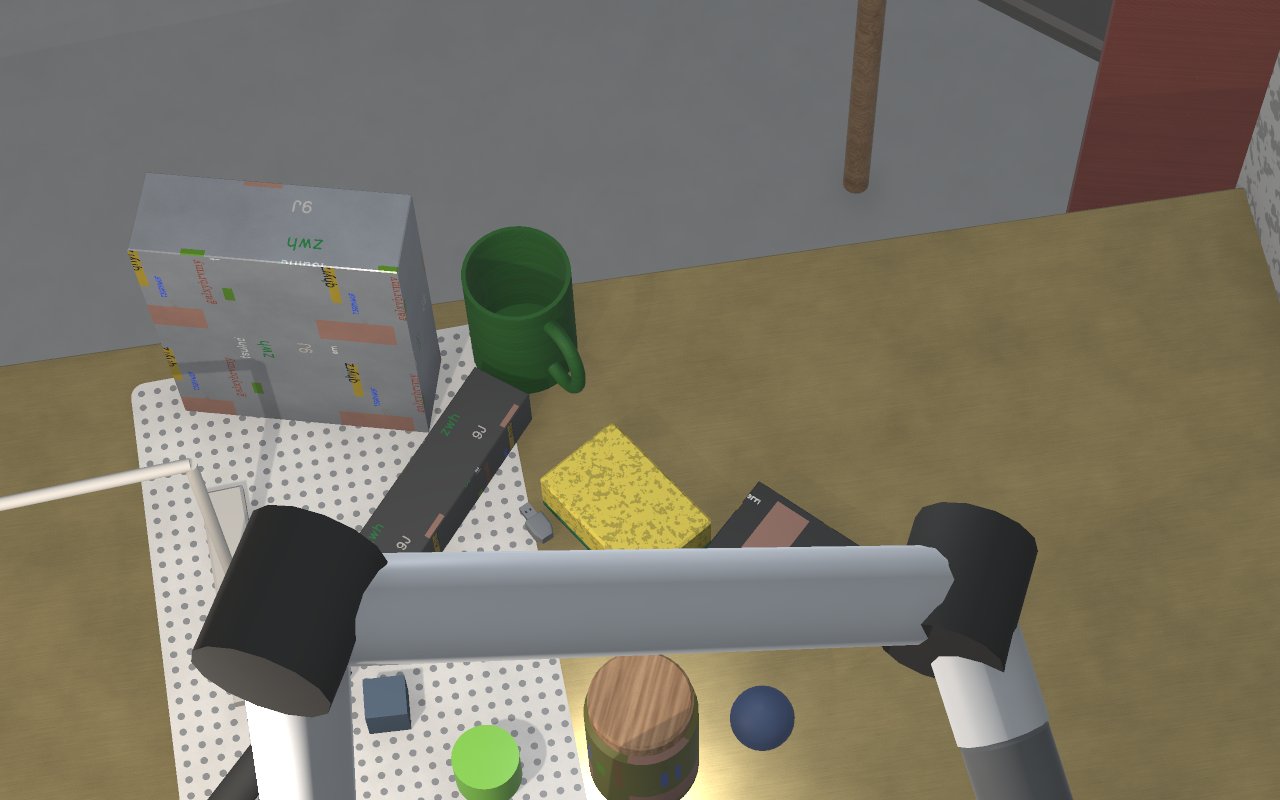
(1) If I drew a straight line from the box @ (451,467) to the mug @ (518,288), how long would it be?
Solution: 16 cm.
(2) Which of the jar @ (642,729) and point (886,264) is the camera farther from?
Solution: Point (886,264).
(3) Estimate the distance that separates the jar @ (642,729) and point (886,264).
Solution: 46 cm.
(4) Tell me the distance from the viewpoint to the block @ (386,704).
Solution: 176 cm.
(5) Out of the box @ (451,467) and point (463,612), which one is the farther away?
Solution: The box @ (451,467).
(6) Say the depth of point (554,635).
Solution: 115 cm.
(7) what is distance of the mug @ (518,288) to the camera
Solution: 191 cm.
